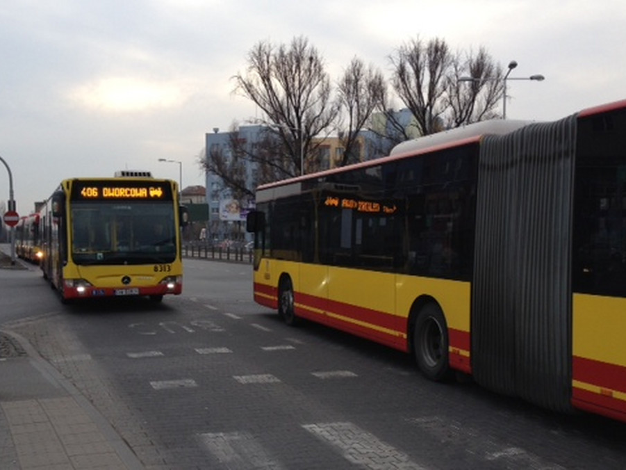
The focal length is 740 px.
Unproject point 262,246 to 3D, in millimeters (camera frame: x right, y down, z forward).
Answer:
(-1033, 236, 15193)

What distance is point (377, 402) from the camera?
7648 millimetres

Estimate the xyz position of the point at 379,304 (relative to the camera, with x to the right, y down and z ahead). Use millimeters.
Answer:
(895, 929, 9958)

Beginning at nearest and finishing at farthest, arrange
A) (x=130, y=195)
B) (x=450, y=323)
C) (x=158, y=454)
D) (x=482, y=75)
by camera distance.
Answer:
(x=158, y=454) < (x=450, y=323) < (x=130, y=195) < (x=482, y=75)

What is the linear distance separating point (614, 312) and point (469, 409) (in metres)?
2.06

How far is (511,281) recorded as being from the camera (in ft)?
23.5

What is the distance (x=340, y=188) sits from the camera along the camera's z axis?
11.3 m

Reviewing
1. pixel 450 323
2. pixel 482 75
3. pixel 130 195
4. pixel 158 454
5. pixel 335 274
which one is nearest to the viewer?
pixel 158 454

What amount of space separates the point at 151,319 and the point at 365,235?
6279 millimetres

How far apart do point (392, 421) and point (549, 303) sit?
1.78 meters

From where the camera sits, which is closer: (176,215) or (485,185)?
(485,185)

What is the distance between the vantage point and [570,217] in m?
6.44

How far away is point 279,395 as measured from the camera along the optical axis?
26.0ft

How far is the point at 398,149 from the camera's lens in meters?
10.4

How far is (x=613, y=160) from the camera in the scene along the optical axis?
6057 mm

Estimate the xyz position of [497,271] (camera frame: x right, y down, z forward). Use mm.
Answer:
(1827, 361, 7366)

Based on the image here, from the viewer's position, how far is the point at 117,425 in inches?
262

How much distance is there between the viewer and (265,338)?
12.3 m

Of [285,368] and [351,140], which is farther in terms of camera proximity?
[351,140]

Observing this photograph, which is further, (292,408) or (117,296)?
(117,296)

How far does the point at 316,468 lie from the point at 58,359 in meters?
5.88

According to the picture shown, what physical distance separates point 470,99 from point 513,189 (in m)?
37.6

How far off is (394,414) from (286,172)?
3990 centimetres
